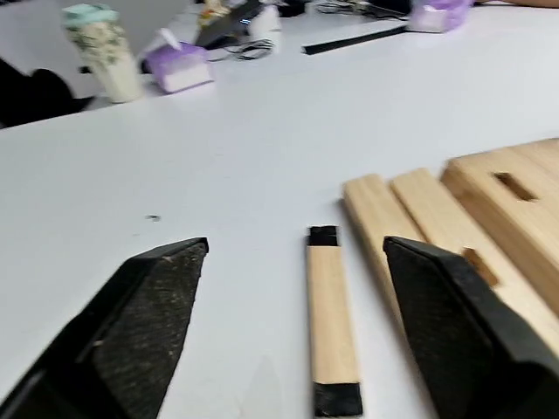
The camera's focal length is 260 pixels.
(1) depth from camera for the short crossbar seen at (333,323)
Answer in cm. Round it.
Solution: 16 centimeters.
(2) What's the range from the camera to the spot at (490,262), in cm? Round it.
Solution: 16 centimeters.
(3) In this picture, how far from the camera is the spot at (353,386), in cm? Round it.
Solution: 14 centimeters.
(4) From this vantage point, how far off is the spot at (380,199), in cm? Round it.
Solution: 21 centimeters.
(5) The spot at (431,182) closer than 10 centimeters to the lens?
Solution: No.
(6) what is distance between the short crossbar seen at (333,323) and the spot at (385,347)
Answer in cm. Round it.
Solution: 3 centimeters.
